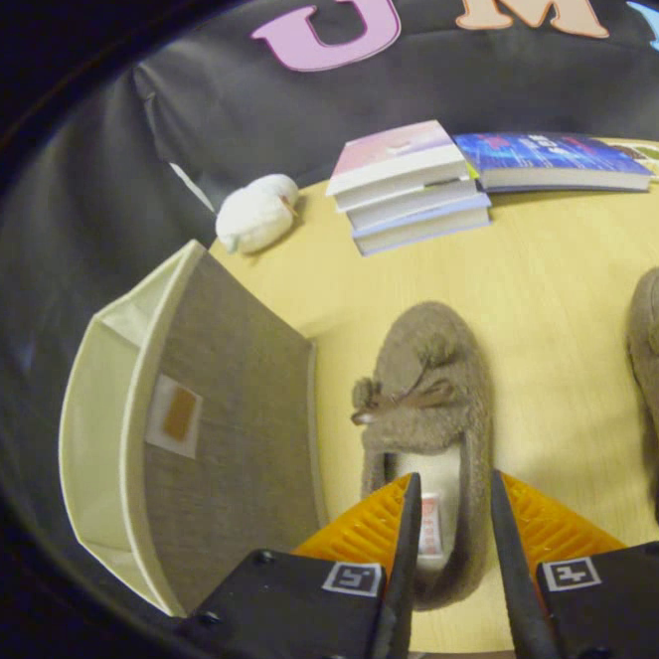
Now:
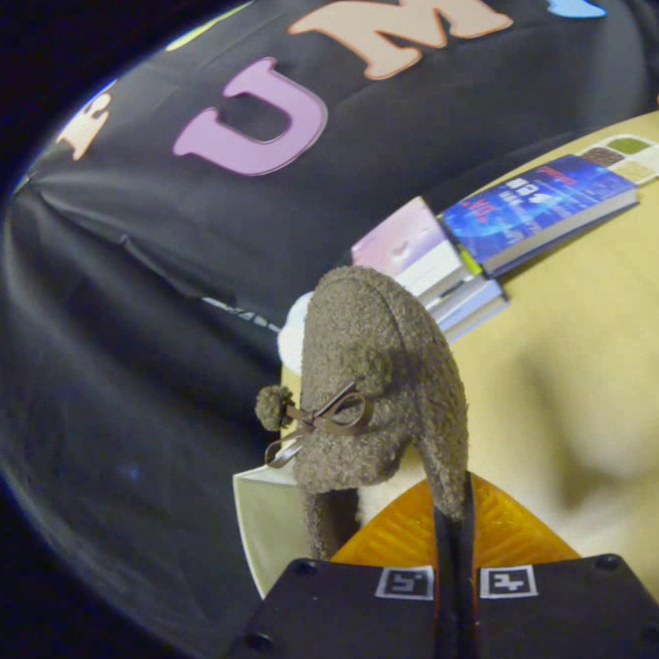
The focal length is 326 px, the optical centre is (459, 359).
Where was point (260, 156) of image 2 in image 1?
[312, 56]
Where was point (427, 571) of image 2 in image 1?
on the gripper
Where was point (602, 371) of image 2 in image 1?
[579, 306]
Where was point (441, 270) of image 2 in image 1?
[438, 161]
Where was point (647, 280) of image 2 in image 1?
[643, 244]
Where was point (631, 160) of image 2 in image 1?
[652, 162]
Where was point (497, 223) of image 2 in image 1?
[509, 152]
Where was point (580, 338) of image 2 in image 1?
[561, 271]
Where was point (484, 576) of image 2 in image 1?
on the gripper
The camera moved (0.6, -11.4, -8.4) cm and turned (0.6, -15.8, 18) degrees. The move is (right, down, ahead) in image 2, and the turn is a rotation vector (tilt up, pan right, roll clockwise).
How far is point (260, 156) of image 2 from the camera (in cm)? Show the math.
Same point in image 1: (312, 56)
Lens distortion: too large to triangulate
Depth by eye: about 47.5 cm
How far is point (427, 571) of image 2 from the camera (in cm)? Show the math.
Same point in image 1: it moves with the camera, so can't triangulate
Depth by eye: about 6.8 cm
